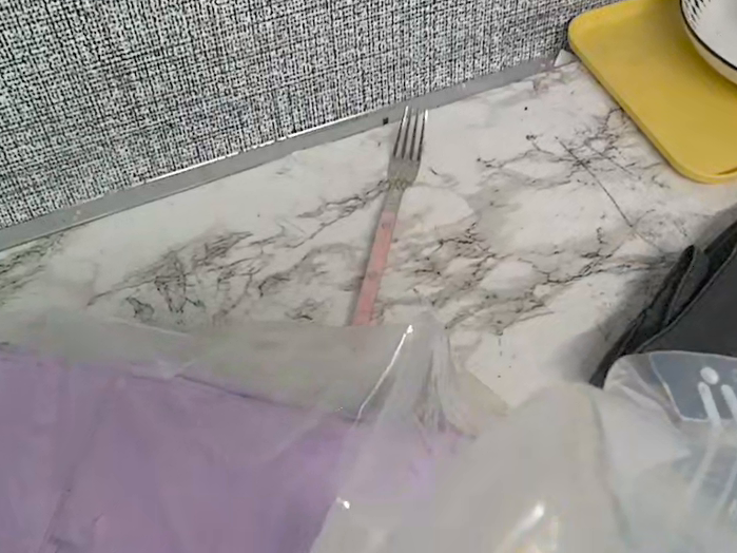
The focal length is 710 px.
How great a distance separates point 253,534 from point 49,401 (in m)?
0.114

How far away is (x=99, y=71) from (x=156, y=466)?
33.5cm

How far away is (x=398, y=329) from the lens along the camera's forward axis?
0.494m

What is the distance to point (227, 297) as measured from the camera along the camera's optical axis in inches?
20.24

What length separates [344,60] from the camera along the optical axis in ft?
2.024

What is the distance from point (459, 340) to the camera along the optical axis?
19.74 inches

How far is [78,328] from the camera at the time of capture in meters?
0.495

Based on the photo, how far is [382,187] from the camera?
58.0cm

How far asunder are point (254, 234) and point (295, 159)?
81 mm

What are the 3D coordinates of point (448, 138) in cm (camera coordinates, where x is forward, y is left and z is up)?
(61.3, -6.6, 10.9)

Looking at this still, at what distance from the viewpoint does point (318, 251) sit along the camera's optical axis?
0.541m

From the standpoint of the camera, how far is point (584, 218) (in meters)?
0.567

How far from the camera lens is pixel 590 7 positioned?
27.32 inches

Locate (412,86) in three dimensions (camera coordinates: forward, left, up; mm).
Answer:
(663, -39, 164)

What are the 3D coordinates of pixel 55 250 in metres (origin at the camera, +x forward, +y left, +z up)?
(0.535, 0.245, 0.018)

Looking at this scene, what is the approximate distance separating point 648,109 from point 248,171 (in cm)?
34.5

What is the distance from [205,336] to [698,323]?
33.3 centimetres
